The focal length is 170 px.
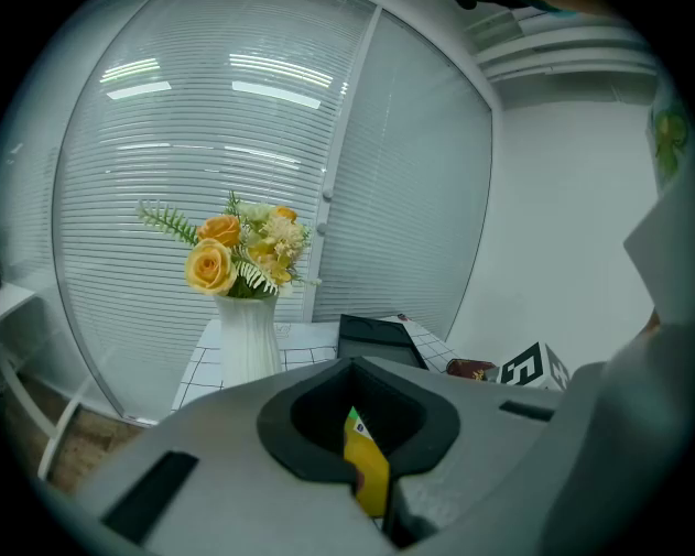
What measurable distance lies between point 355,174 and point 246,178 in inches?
13.47

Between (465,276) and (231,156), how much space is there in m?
1.33

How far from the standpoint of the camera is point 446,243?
0.80 metres

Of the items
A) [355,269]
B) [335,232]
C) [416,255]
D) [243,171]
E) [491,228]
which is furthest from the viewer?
[491,228]

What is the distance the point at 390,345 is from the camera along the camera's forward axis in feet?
1.36

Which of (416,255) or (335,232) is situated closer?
(335,232)

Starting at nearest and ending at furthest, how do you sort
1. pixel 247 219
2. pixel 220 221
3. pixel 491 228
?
pixel 220 221 → pixel 247 219 → pixel 491 228

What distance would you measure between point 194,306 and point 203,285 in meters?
0.50

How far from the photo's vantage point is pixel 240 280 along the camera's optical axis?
0.14m

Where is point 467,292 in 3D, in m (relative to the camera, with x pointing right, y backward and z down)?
(0.854, -1.030, 0.103)

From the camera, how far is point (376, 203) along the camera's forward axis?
57.1 centimetres

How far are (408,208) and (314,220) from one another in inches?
15.52

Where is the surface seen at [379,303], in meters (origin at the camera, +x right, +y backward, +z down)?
(0.141, -0.718, 0.112)

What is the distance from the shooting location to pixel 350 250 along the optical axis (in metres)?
0.59

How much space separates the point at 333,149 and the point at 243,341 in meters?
0.55

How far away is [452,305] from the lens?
3.322 feet

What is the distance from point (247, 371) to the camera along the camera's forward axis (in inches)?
6.48

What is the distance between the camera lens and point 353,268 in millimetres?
611

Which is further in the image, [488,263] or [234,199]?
[488,263]

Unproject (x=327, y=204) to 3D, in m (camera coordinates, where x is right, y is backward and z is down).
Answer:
(-0.061, -0.483, -0.227)

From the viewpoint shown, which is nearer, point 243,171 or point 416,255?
point 243,171

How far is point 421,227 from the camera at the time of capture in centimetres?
69.3

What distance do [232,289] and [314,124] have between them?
0.55 meters
